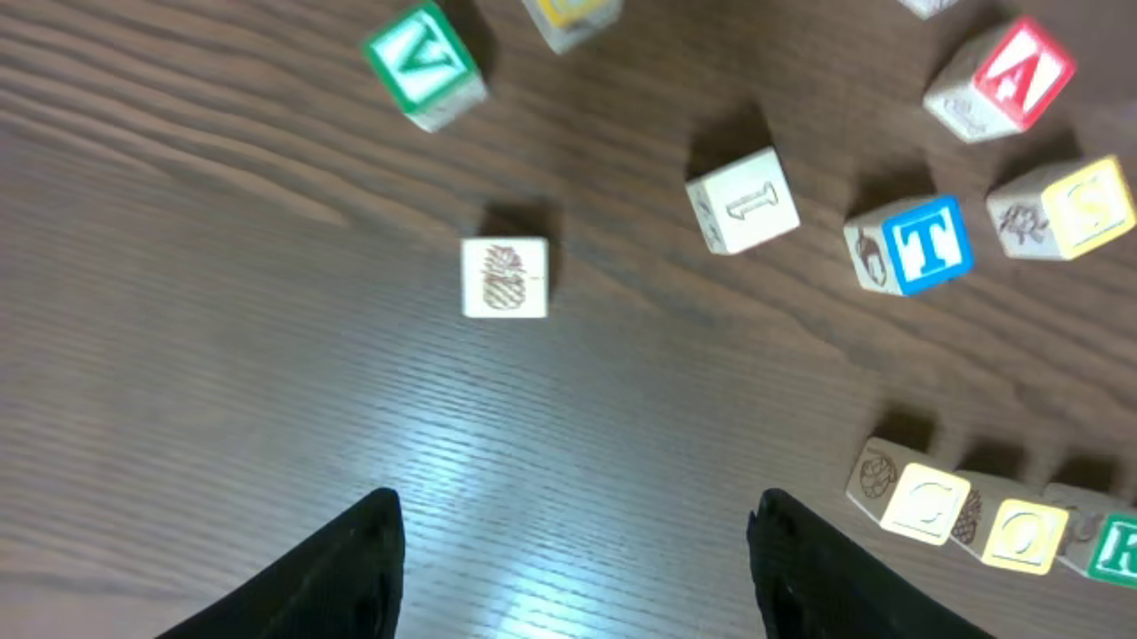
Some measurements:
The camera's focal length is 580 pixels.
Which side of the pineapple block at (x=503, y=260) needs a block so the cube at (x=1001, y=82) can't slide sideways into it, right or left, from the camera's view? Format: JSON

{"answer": "right"}

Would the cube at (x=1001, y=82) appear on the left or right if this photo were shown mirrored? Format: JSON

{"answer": "left"}

